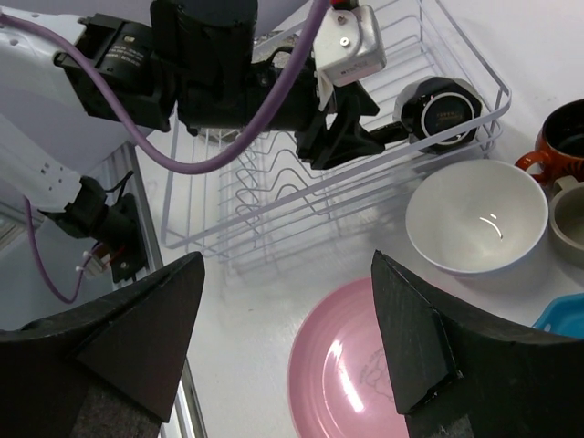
[request] How far is point <190, 287> from me, looking through this camera (mm)? Return JSON.
[reply] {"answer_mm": 131}
[request] Tell me the distance from the viewpoint to the black mug seen at <444, 111>. Measure in mm. Return JSON.
[reply] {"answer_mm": 340}
[request] I need to know which of point <501, 193> and point <199, 158> is farther from the camera. Return JSON.
[reply] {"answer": "point <199, 158>"}
[request] How much greater is the camera distance to point <307, 336> than to point <81, 338> (mm)? Return JSON.
[reply] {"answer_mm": 320}
[request] How far is point <139, 230> from me, looking through this camera (mm)? Return JSON.
[reply] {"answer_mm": 649}
[request] I'd like to know the distance between point <307, 336> and the black mug seen at <444, 111>. Measure in mm. Return JSON.
[reply] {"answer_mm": 268}
